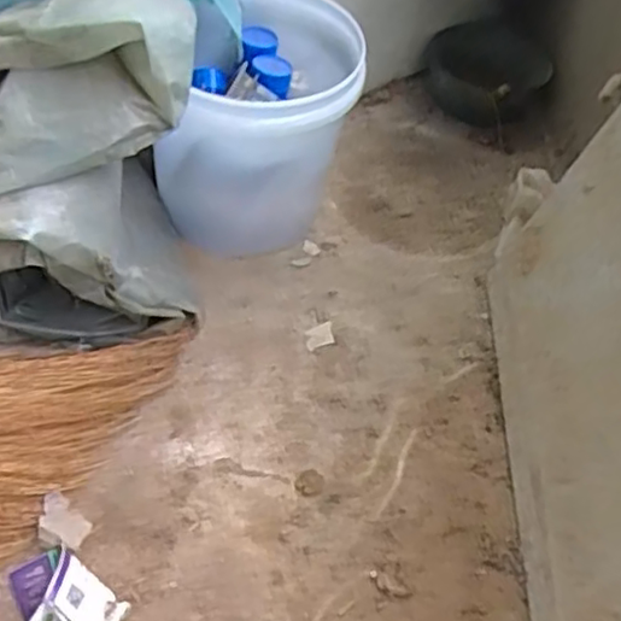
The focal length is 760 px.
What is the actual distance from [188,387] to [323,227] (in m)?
0.274

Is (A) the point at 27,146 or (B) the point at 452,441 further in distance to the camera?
(B) the point at 452,441

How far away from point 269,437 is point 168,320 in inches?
6.27

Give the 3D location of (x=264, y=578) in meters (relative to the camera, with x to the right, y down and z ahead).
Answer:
(-0.042, 0.241, 0.690)

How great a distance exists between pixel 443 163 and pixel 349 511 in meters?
0.518

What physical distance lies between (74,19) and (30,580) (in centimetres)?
47.6

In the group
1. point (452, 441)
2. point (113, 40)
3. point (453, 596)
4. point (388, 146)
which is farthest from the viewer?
point (388, 146)

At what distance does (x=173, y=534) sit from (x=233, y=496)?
0.069 m

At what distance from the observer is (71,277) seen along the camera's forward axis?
674 mm

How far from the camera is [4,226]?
614 mm

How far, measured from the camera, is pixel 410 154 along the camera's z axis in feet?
3.430

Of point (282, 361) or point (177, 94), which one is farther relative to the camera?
point (282, 361)

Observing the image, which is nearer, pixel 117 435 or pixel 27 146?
pixel 27 146

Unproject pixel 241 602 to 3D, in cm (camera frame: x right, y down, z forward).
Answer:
(-6.1, 25.7, 67.4)

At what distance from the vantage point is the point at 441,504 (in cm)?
75.4

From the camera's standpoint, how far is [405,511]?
745mm

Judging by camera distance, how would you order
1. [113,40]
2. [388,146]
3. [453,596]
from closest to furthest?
[113,40] → [453,596] → [388,146]

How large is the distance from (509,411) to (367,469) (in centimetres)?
16.7

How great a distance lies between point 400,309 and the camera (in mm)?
894

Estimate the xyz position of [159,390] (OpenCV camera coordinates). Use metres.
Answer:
(-0.156, 0.082, 0.784)

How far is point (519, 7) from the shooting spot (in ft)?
3.759

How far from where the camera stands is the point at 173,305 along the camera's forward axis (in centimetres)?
78.3

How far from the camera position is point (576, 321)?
0.722 metres
